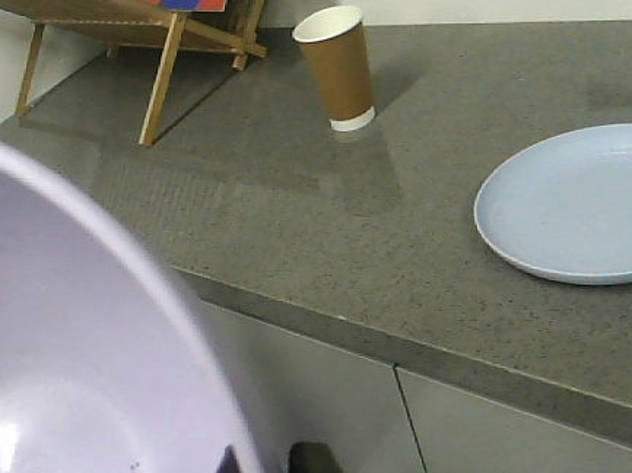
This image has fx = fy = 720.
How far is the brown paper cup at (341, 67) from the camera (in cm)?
87.2
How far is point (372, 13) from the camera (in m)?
1.16
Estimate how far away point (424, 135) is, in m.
0.87
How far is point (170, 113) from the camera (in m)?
1.17
